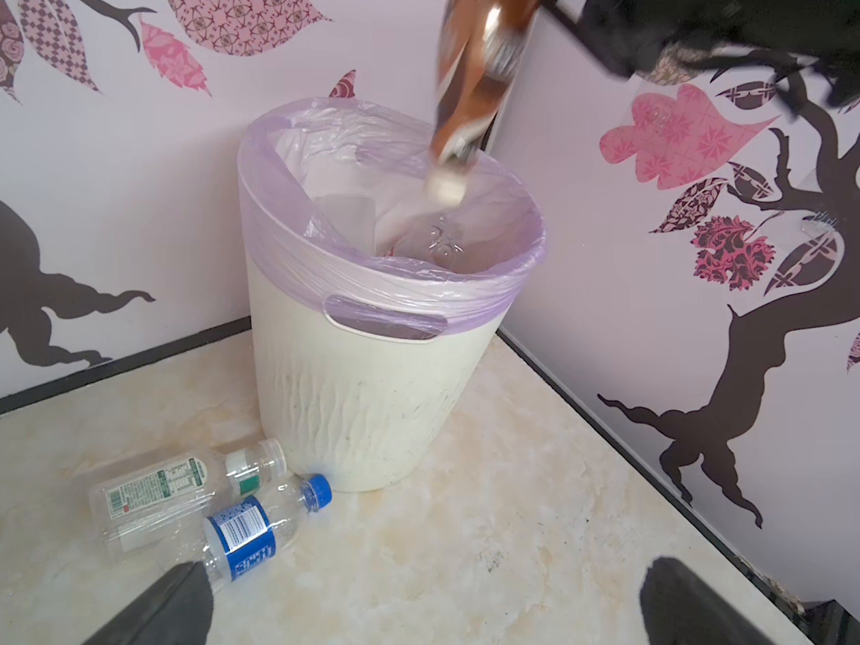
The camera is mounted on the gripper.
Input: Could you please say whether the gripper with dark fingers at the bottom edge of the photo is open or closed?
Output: The gripper at the bottom edge is open.
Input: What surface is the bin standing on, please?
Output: A cream, marble-patterned floor
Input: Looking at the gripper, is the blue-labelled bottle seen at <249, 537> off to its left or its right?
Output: Pretty sure it's left.
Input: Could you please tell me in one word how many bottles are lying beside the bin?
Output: Two
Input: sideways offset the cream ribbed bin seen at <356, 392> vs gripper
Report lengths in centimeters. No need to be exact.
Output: My estimate is 5cm to the left.
